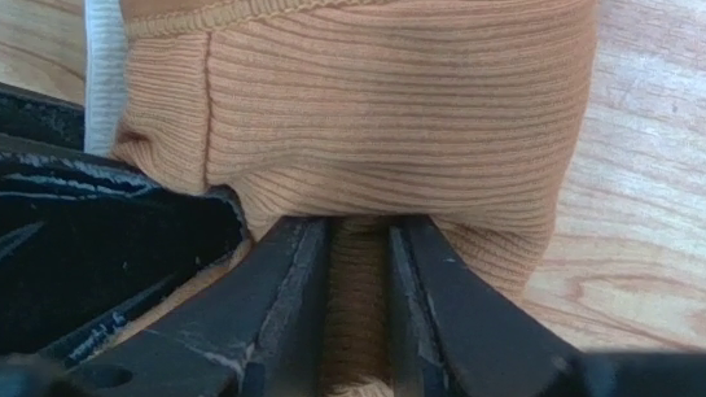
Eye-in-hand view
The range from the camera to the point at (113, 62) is 139 millimetres.
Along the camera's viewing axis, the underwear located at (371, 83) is 118 millimetres out.
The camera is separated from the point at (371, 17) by 114 millimetres.
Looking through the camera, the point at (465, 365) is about 79 millimetres away.
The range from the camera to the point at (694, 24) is 146 millimetres.
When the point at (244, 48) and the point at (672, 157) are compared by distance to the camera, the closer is the point at (244, 48).
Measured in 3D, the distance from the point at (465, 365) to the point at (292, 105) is 54 millimetres.
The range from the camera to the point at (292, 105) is 120 millimetres.
